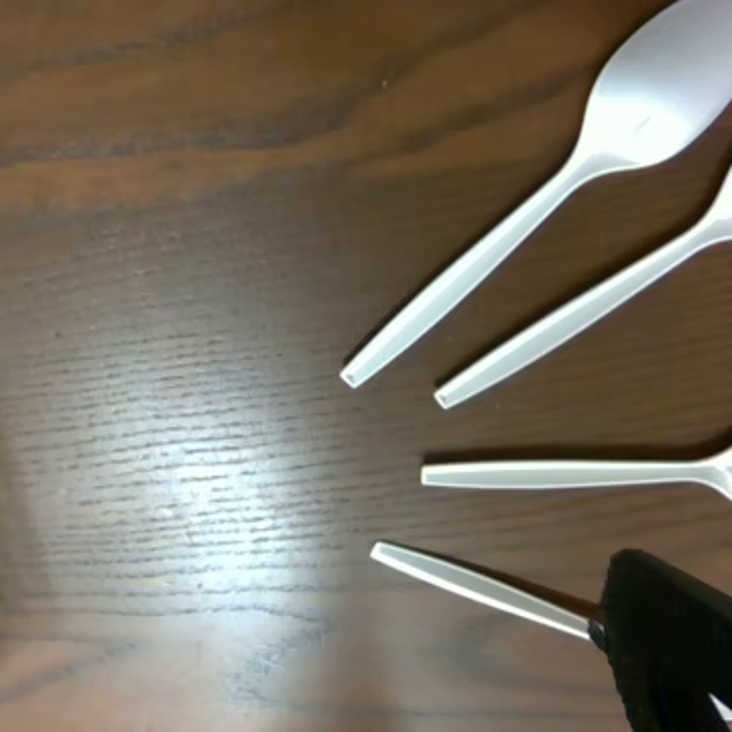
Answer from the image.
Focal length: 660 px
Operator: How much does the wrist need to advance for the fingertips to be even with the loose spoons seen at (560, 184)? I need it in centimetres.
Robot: approximately 14.2cm
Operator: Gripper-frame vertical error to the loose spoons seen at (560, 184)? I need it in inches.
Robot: 1.4in up
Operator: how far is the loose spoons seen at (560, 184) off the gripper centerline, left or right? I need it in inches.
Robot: 3.5in to the right
